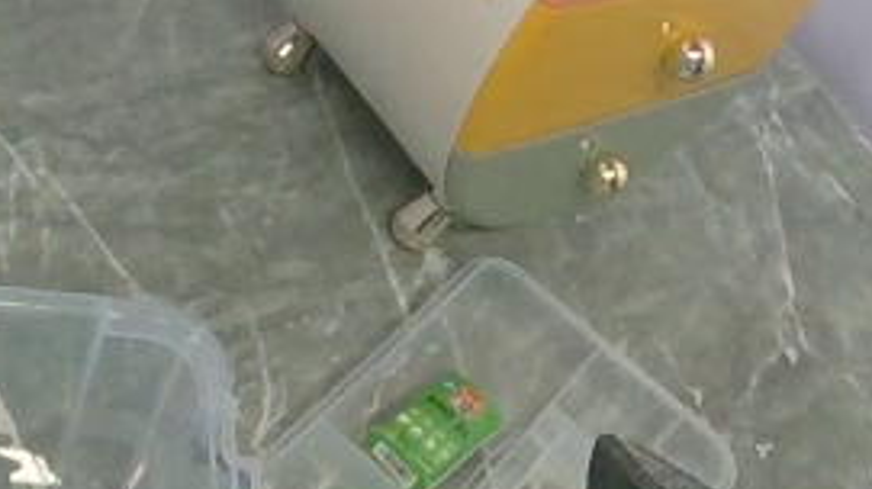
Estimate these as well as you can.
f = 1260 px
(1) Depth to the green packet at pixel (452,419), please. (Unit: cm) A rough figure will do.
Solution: ~54 centimetres.
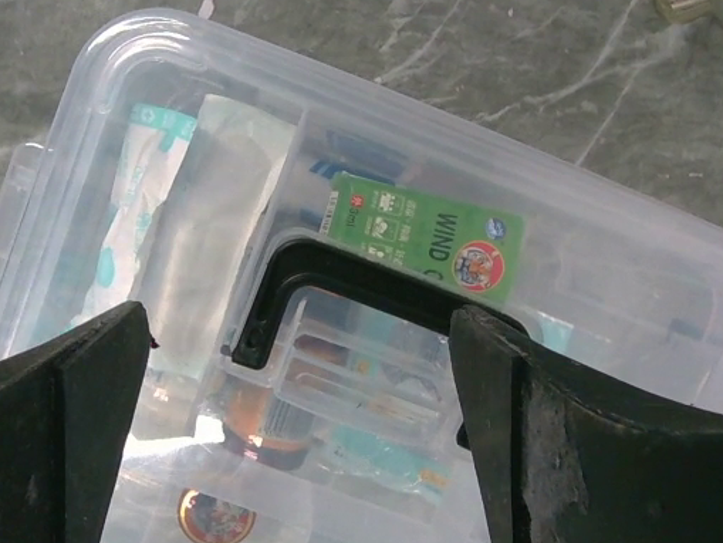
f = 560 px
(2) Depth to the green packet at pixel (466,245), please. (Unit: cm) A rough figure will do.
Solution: ~16 centimetres.
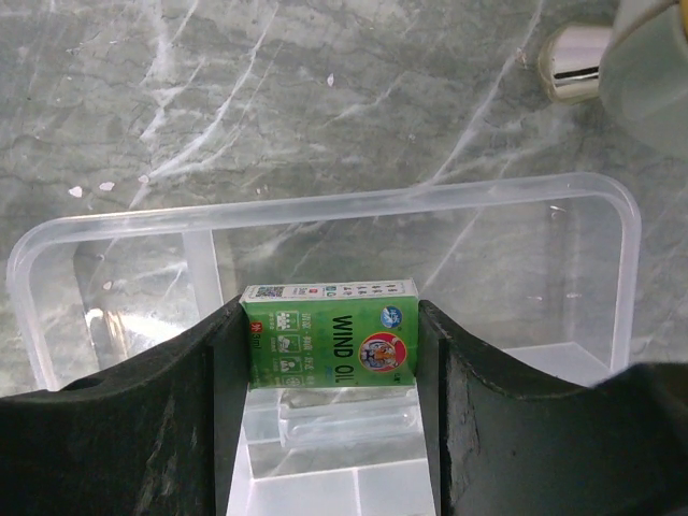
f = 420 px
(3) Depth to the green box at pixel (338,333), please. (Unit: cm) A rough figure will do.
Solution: ~13 centimetres.
